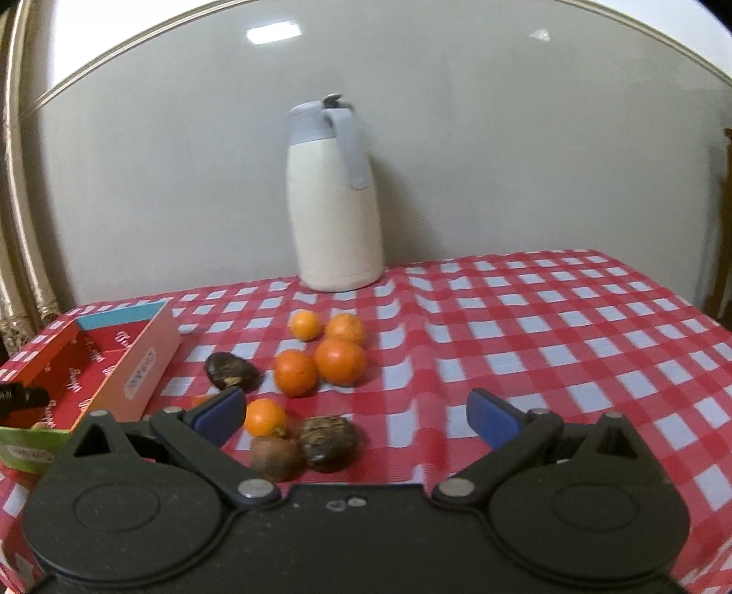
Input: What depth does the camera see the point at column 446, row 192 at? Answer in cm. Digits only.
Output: 54.3
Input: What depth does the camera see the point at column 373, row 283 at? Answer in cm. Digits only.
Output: 48.7
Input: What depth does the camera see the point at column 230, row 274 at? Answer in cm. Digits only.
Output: 61.1
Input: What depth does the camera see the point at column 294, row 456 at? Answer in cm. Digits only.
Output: 19.9
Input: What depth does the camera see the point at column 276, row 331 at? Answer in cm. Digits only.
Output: 39.2
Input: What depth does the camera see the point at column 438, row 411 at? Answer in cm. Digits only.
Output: 22.3
